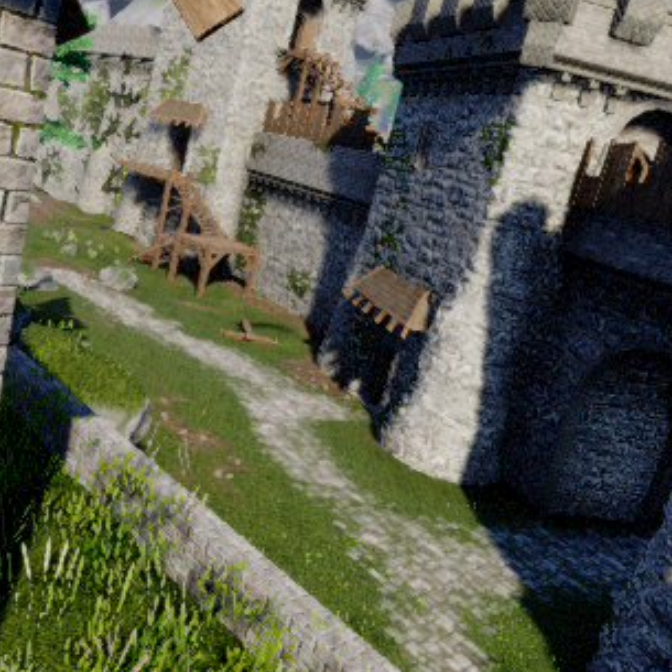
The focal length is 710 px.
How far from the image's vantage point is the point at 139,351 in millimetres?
29884

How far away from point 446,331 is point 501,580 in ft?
27.3

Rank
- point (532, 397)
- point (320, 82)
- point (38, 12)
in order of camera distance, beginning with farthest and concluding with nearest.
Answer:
point (320, 82) > point (532, 397) > point (38, 12)

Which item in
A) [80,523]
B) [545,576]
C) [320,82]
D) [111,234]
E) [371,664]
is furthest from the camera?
[111,234]

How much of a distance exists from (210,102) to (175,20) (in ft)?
25.5

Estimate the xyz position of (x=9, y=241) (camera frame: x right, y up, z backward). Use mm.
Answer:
(-1853, 538, -3717)

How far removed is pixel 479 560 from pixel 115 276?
2594 centimetres

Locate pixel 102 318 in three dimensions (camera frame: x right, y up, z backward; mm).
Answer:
(-11377, 875, -32875)

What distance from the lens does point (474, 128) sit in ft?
85.7

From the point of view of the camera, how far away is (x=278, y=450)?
24.3m

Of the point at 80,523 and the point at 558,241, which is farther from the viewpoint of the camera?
the point at 558,241

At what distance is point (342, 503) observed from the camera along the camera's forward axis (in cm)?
2210

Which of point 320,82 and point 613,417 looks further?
point 320,82

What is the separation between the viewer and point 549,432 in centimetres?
2590

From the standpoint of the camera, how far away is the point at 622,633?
16976 millimetres

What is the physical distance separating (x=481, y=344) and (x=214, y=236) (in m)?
23.3

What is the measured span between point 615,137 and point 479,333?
7830mm

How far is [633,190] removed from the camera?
22.8 meters

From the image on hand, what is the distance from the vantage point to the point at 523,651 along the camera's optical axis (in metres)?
17.9

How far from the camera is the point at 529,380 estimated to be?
88.9 ft

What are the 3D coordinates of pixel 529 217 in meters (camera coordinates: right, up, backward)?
(6.24, 4.10, -25.01)

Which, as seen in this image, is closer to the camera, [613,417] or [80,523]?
[80,523]

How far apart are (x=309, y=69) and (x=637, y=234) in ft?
101
